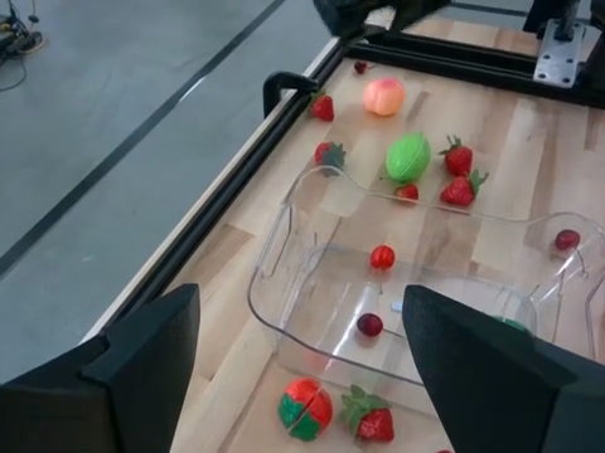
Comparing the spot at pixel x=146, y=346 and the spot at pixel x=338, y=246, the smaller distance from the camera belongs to the spot at pixel x=146, y=346.
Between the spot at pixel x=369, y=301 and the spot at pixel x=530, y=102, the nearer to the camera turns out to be the spot at pixel x=369, y=301.
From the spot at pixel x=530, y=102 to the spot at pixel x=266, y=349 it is 51 cm.
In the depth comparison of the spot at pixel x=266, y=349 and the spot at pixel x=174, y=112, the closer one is the spot at pixel x=266, y=349.
